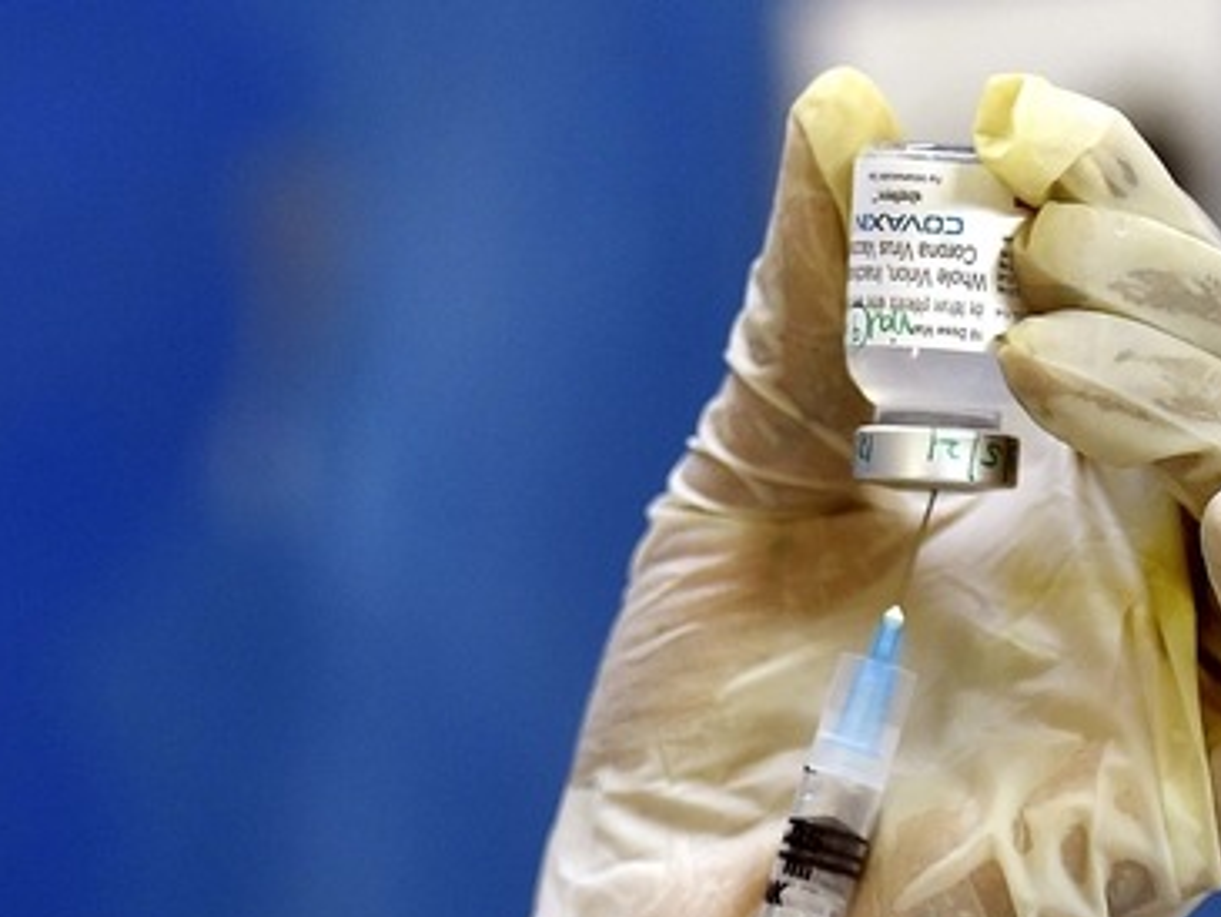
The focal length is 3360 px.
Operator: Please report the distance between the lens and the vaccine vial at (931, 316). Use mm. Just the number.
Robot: 391
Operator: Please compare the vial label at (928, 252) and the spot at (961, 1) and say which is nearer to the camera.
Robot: vial label at (928, 252)
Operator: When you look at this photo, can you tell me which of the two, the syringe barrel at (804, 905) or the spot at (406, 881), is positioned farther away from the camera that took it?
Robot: spot at (406, 881)
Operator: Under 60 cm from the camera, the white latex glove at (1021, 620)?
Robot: yes
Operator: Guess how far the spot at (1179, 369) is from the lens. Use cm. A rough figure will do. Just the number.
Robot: 40
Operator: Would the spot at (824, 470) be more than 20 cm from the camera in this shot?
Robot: yes
